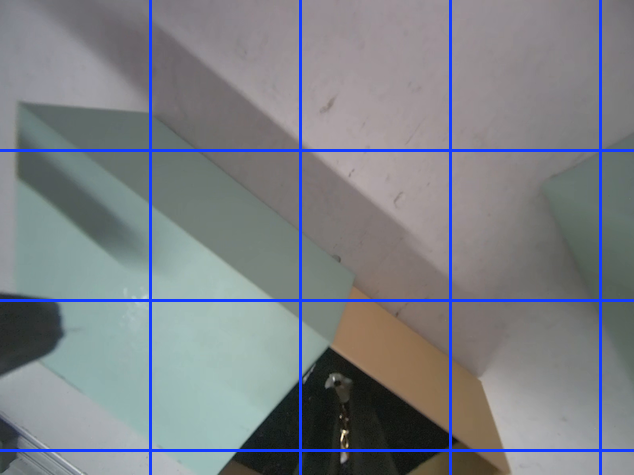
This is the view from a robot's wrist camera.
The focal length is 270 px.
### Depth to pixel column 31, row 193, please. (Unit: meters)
approximately 0.072m

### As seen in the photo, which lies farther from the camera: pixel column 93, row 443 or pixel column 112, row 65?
pixel column 93, row 443

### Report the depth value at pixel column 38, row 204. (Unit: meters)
approximately 0.073m

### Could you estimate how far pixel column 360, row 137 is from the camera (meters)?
approximately 0.080m

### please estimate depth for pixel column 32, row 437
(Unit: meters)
approximately 0.219m

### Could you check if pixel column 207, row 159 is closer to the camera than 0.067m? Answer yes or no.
no

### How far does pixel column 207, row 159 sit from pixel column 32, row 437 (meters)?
approximately 0.299m

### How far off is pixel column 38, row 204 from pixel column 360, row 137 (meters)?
approximately 0.092m

